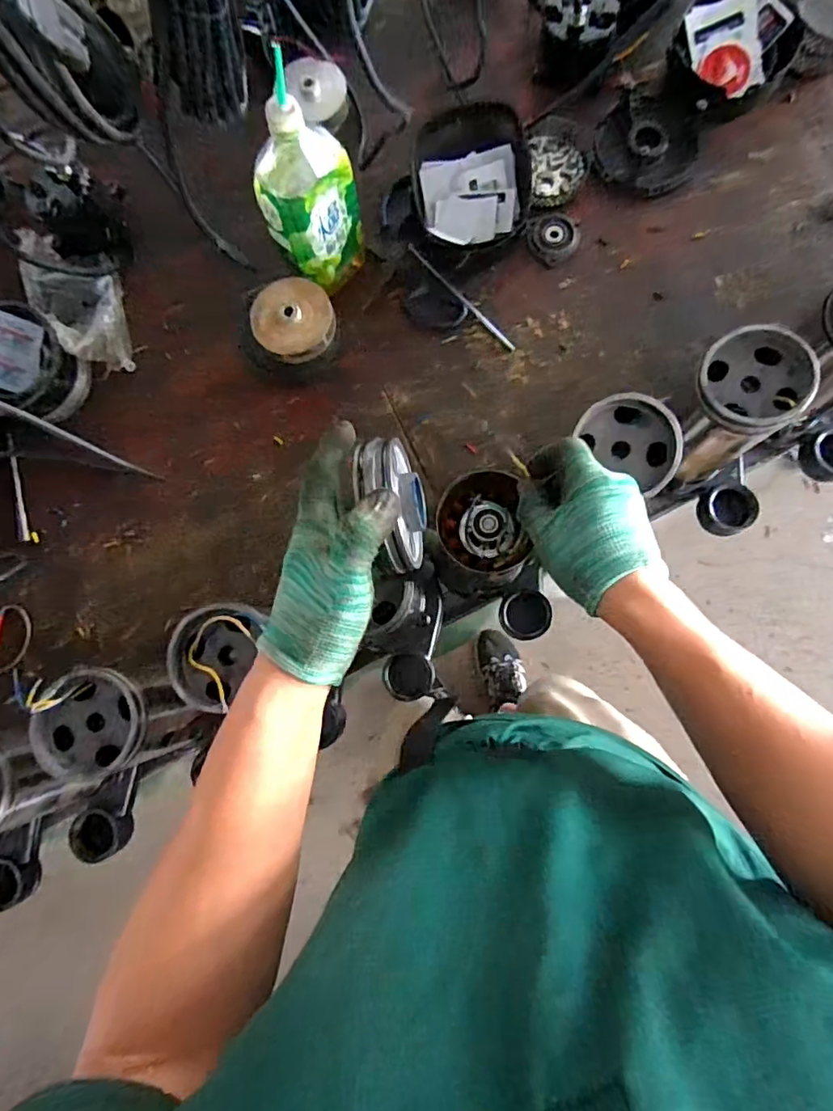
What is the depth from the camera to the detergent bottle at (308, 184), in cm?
57.3
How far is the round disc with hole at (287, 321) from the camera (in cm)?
60.8
